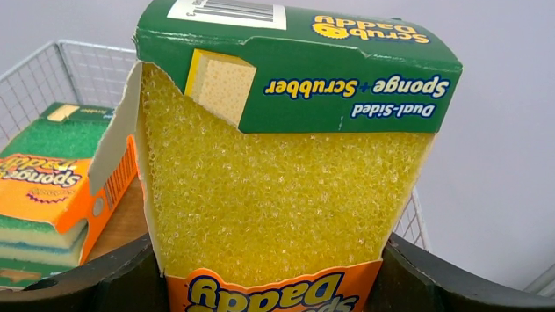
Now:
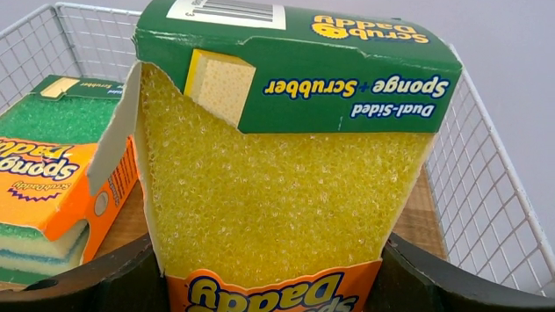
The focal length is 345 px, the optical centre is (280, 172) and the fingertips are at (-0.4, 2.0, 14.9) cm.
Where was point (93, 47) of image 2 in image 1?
[89, 76]
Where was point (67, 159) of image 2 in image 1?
[71, 171]
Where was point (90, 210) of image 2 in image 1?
[89, 211]
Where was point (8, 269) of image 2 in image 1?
[21, 260]
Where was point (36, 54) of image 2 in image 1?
[41, 84]
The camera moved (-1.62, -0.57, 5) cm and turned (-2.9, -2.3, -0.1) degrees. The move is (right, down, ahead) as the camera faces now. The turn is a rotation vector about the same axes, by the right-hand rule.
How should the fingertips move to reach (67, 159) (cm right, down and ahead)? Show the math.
Match in image 1: (71, 171)
Lens distortion: small
Corrected for the turn = (71, 171) rotated by (2.9, 2.3, 0.1) degrees = (89, 153)
Parallax in x = 89 - 67 = 22 px
Pixels from centre = 89 - 280 = -191 px
Depth = (focal length · move right - pixels from centre · move ahead) / parallax = (345 · (-1.62) - (-191) · 5) / 22 = (-558.9 - (-955)) / 22 = 396.1 / 22 = 18.0 cm
Right of the camera = (x - centre x) · depth / focal length = (67 - 280) · 18.0 / 345 = -11.1 cm
Down from the camera = (y - centre y) · depth / focal length = (159 - 172) · 18.0 / 345 = -0.7 cm
Offset = (right, down, depth) - fingertips = (-11.1, -0.7, 18.0) - (-0.4, 2.0, 14.9) = (-10.7, -2.7, 3.1) cm
Would closing now pinch that exact spot? no
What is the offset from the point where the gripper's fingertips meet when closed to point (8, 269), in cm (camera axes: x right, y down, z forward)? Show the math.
Match in image 1: (21, 260)
Lens distortion: small
Corrected for the turn = (21, 260) rotated by (2.9, 2.3, 0.1) degrees = (45, 239)
Parallax in x = 45 - 8 = 37 px
Pixels from centre = 45 - 280 = -235 px
Depth = (focal length · move right - pixels from centre · move ahead) / parallax = (345 · (-1.62) - (-235) · 5) / 37 = (-558.9 - (-1175)) / 37 = 616.1 / 37 = 16.7 cm
Right of the camera ≈ -13.3 cm
Down from the camera ≈ 4.8 cm
Offset = (right, down, depth) - fingertips = (-13.3, 4.8, 16.7) - (-0.4, 2.0, 14.9) = (-12.9, 2.8, 1.8) cm
Would closing now pinch that exact spot? no
